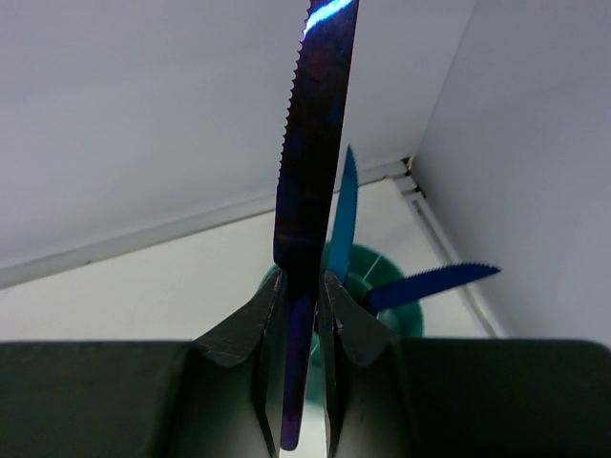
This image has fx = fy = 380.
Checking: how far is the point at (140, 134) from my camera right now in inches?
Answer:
Roughly 14.1 inches from the viewpoint.
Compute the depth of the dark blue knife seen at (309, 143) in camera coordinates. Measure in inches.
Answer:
It's roughly 4.9 inches from the lens.
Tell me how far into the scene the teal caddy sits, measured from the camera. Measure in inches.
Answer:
That's 13.7 inches.
